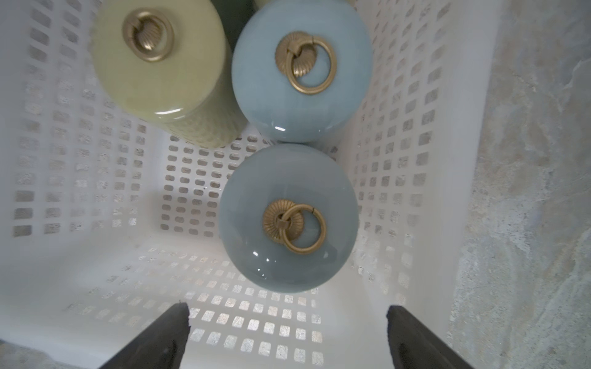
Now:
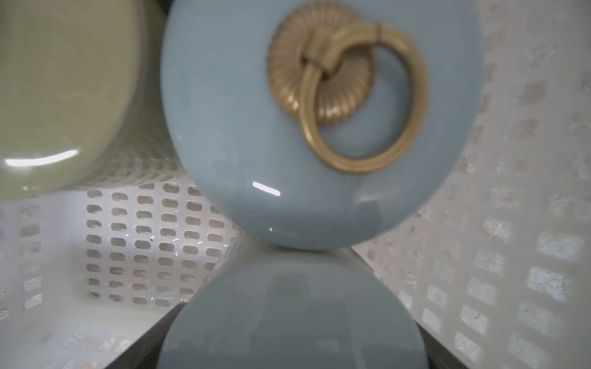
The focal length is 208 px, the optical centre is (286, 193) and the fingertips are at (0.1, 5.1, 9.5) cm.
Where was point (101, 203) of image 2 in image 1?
[175, 164]
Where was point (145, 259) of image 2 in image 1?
[199, 202]
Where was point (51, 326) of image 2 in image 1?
[139, 240]
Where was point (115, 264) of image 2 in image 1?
[180, 205]
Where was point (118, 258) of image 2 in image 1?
[182, 201]
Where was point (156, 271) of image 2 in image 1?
[206, 211]
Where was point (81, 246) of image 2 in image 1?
[160, 192]
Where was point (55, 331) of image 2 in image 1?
[142, 243]
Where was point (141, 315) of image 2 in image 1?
[193, 241]
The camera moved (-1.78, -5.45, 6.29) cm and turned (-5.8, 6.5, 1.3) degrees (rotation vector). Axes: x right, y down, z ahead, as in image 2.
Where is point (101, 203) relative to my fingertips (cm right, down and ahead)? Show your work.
In image 1: (175, 164)
Lens distortion: small
Without the rotation = (175, 164) rotated by (5.8, -6.5, -1.3) degrees = (139, 142)
Parallax in y = 142 - 203 = -61 px
Pixels from centre = 142 - 193 = -51 px
Depth = (focal length · move down - pixels from centre · move ahead) / parallax = (208 · (-5.45) - (-51) · 6.29) / (-61) = (-1133.6 - (-320.79)) / (-61) = -812.81 / (-61) = 13.3 cm
Right of the camera ≈ -11.9 cm
Down from the camera ≈ 0.5 cm
Offset = (right, down, depth) - fingertips = (-11.9, 0.5, 13.3) - (0.1, 5.1, 9.5) = (-12.0, -4.6, 3.8) cm
Would closing now pinch that exact spot? no
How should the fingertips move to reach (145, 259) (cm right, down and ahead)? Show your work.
In image 1: (199, 202)
Lens distortion: small
Without the rotation = (199, 202) rotated by (5.8, -6.5, -1.3) degrees = (170, 183)
Parallax in y = 183 - 259 = -76 px
Pixels from centre = 183 - 193 = -10 px
Depth = (focal length · move down - pixels from centre · move ahead) / parallax = (208 · (-5.45) - (-10) · 6.29) / (-76) = (-1133.6 - (-62.9)) / (-76) = -1070.7 / (-76) = 14.1 cm
Right of the camera ≈ -9.6 cm
Down from the camera ≈ 4.2 cm
Offset = (right, down, depth) - fingertips = (-9.6, 4.2, 14.1) - (0.1, 5.1, 9.5) = (-9.7, -0.9, 4.6) cm
Would closing now pinch that exact spot? no
